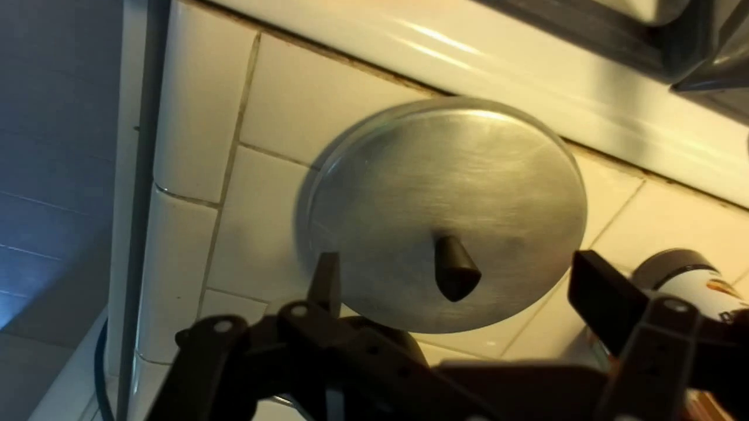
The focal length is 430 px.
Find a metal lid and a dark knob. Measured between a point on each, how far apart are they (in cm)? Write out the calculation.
Metal lid: at (445, 175), depth ≈ 20.9 cm
Dark knob: at (454, 269), depth ≈ 19.7 cm
Difference in the image plane ≈ 4.4 cm
Depth difference = 20.9 − 19.7 = 1.2 cm
Straight-line distance = √(difference in the image plane² + depth difference²) = √(4.4² + 1.2²) = 4.6 cm
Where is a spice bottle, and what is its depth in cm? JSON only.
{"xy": [684, 272], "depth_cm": 25.7}
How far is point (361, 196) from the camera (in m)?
0.215
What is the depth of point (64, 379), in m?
0.758
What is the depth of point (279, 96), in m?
0.212
